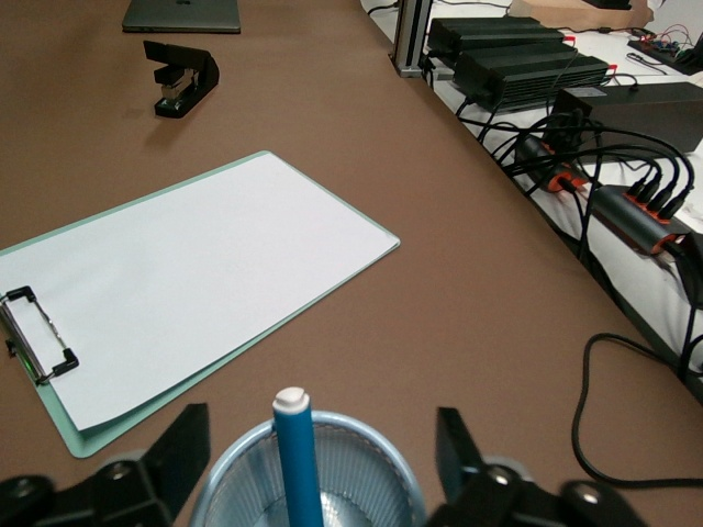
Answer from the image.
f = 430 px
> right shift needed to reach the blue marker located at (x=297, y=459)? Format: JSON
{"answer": false}
